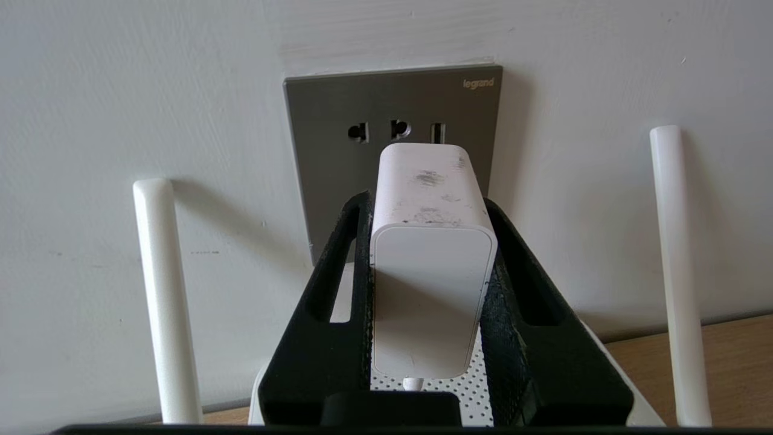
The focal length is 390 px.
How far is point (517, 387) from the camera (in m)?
0.07
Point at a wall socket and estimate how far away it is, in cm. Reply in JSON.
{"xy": [354, 161], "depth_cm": 16.7}
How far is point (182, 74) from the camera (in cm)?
14.7
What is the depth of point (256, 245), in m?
0.19
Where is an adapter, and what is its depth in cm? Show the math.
Location: (432, 265)
Opposite edges: (371, 261), (494, 261)
Apparent span = 494 - 371 = 123 px
True span ≈ 3.0 cm
Distance = focal length · true span / apparent span = 390 · 3.0 / 123 = 9.5 cm
